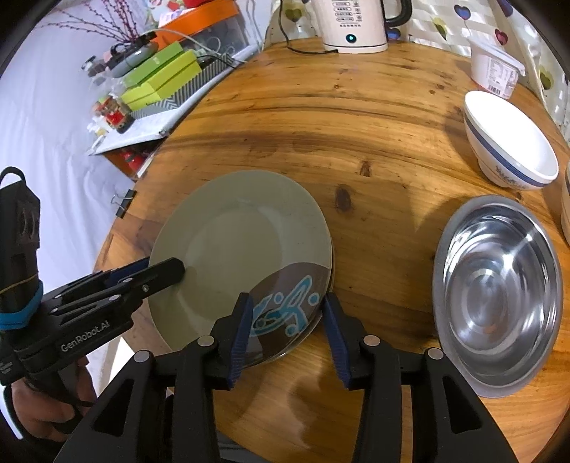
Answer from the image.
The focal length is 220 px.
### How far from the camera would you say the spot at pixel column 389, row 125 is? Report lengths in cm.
Around 19.2 cm.

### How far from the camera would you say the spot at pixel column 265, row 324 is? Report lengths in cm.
Around 12.0 cm.

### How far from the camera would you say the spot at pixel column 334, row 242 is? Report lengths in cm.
Around 16.0 cm.

